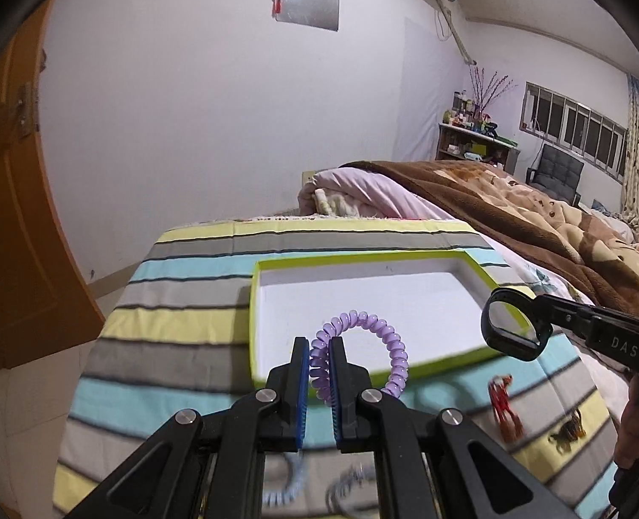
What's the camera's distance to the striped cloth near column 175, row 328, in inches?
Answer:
9.2
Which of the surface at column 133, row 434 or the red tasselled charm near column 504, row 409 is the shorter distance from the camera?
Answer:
surface at column 133, row 434
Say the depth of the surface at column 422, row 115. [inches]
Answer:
72.4
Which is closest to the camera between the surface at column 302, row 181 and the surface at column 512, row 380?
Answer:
surface at column 512, row 380
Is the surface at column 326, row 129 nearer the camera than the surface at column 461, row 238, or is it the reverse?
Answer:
surface at column 461, row 238
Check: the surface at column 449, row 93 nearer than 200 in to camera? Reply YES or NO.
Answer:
YES
